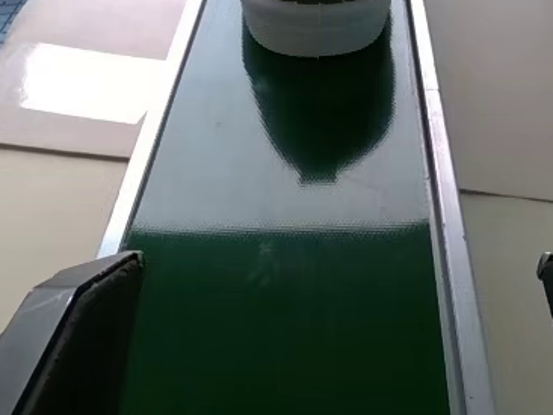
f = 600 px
The camera is separated from pixel x=308, y=17 by 8.4 in.
The camera sees pixel x=111, y=267 at a depth of 3.5 in.
A string stretched from pixel x=111, y=267 to pixel x=174, y=70 would measure 5.8 in.
